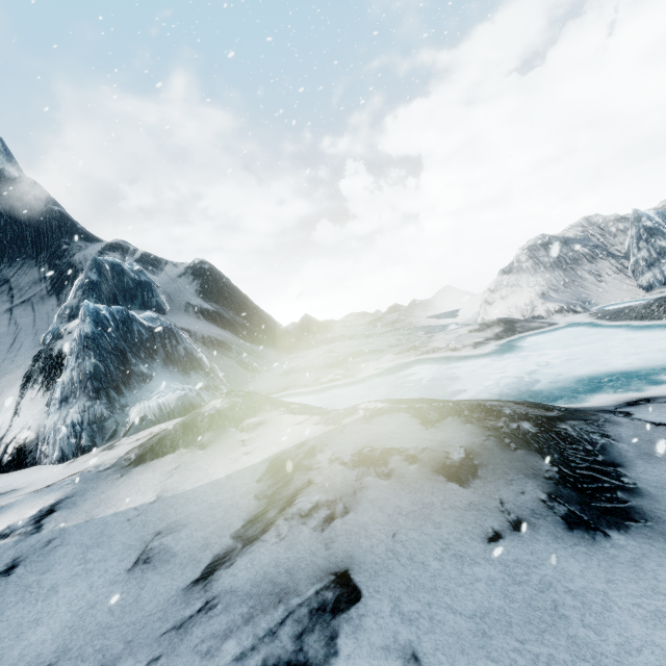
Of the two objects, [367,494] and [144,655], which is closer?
[144,655]

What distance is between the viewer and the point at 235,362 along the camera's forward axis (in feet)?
68.7

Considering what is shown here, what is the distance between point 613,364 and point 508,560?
903cm

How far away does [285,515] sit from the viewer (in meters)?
4.14

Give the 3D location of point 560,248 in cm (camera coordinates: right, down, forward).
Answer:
(1574, -587, 2305)

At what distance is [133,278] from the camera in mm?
23609

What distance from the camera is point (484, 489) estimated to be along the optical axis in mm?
3822

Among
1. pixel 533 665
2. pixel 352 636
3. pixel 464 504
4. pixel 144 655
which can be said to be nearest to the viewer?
pixel 533 665

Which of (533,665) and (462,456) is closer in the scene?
(533,665)

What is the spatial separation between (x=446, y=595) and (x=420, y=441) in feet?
7.73

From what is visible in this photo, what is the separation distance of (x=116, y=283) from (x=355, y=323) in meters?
32.2

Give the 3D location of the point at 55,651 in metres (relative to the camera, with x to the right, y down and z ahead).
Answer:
(-2.69, 3.10, 3.23)

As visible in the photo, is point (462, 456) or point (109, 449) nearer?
point (462, 456)

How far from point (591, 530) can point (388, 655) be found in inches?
85.2

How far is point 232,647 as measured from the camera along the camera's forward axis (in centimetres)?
260

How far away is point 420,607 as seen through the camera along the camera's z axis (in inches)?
105

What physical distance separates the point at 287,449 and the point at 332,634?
12.8ft

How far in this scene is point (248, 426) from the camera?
26.4 feet

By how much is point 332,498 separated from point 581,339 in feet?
43.0

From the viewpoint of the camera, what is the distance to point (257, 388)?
16.4 metres

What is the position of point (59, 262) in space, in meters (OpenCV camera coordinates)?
(-23.44, -6.03, 28.58)

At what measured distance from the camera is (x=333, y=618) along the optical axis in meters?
2.66

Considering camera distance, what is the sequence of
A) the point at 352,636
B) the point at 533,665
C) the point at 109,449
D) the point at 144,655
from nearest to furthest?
the point at 533,665
the point at 352,636
the point at 144,655
the point at 109,449
